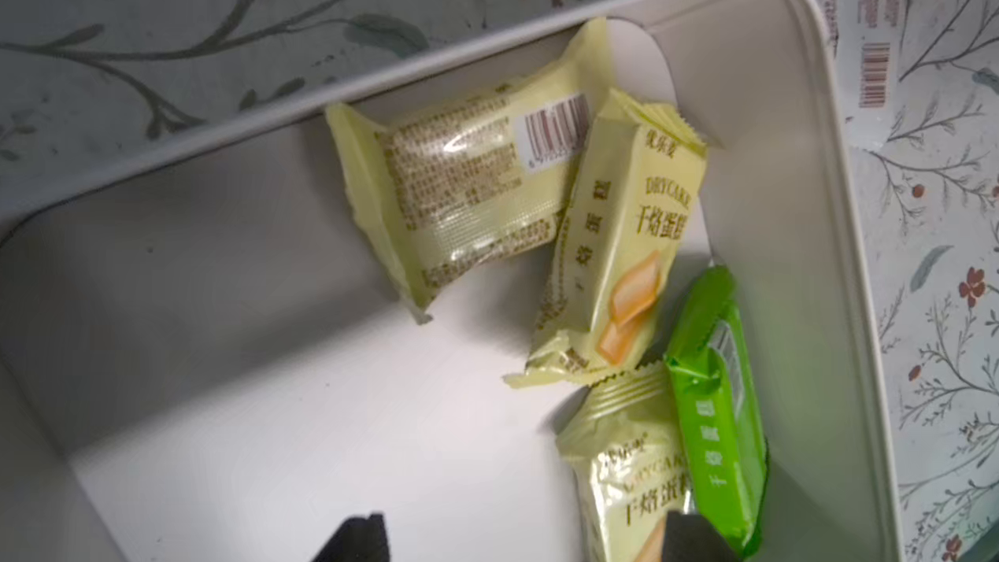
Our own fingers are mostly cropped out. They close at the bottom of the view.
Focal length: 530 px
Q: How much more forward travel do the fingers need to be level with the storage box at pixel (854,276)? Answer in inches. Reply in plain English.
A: Measured along the approach axis, the fingertips are short of the storage box at pixel (854,276) by 2 in.
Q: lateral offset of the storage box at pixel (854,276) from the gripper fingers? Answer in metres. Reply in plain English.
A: I need to move sideways to line up with the storage box at pixel (854,276), and the move is 0.09 m to the right.
